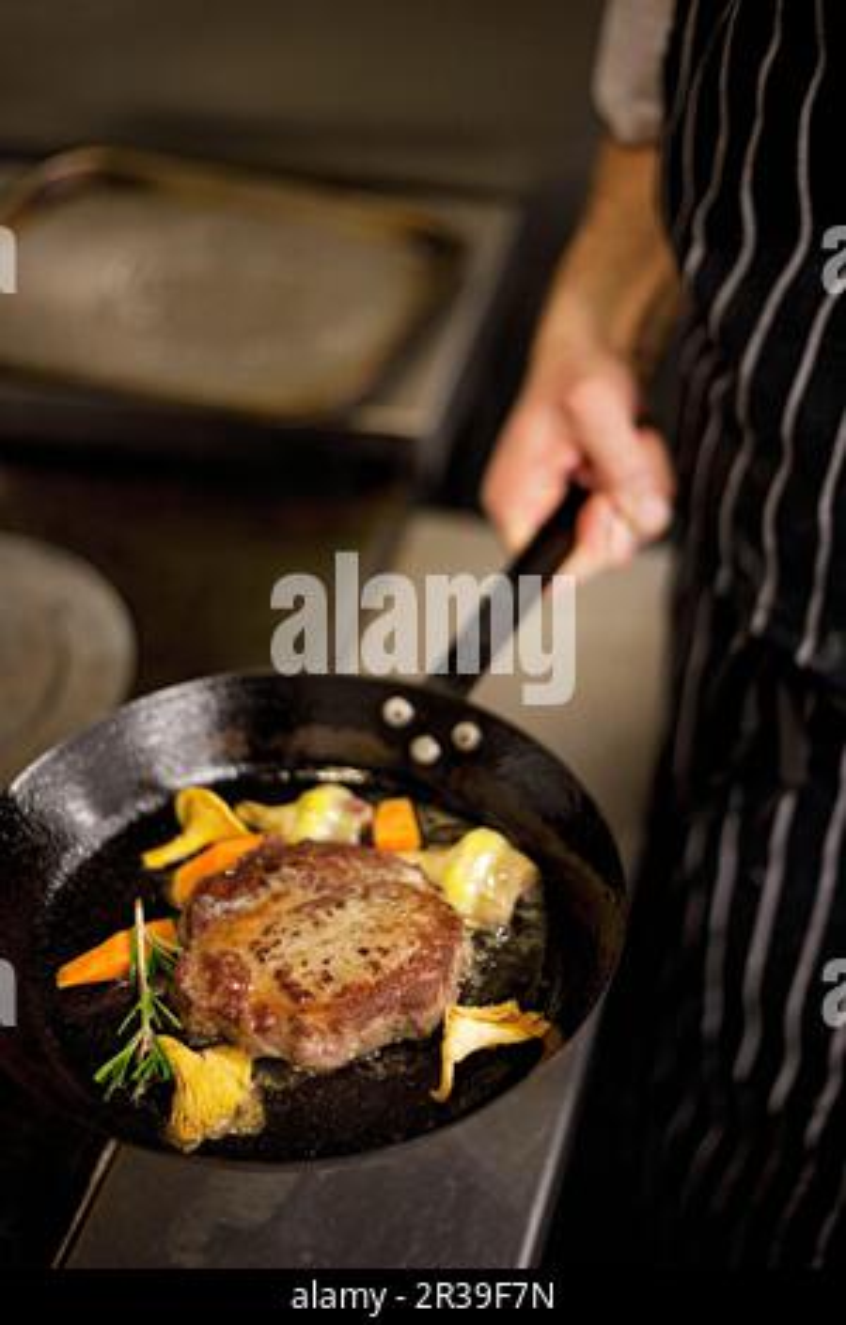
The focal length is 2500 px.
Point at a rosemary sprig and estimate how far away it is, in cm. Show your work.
Position in the image: (142, 1019)
Endpoints: (133, 1098), (139, 897)
Size in the image = √((139 − 133)² + (1098 − 897)²) = 201 px
Real size ≈ 8.6 cm
Depth = focal length × real size / size in the image = 2500 × 8.6 / 201 = 107.0 cm
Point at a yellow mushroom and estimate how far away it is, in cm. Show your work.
Position in the image: (483, 1036)
Endpoints: (441, 1058), (540, 1013)
Size in the image = √((540 − 441)² + (1058 − 1013)²) = 109 px
Real size ≈ 4.7 cm
Depth = focal length × real size / size in the image = 2500 × 4.7 / 109 = 107.8 cm
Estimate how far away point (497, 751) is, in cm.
120.5
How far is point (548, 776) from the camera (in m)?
1.18
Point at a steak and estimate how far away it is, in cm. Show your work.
Position in the image: (317, 954)
Endpoints: (179, 962), (463, 945)
Size in the image = √((463 − 179)² + (962 − 945)²) = 285 px
Real size ≈ 12.5 cm
Depth = focal length × real size / size in the image = 2500 × 12.5 / 285 = 109.6 cm
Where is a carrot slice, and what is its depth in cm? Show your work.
Position in the image: (111, 957)
Endpoints: (57, 985), (173, 926)
Size in the image = √((173 − 57)² + (985 − 926)²) = 130 px
Real size ≈ 5.8 cm
Depth = focal length × real size / size in the image = 2500 × 5.8 / 130 = 111.5 cm
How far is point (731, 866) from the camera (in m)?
1.42
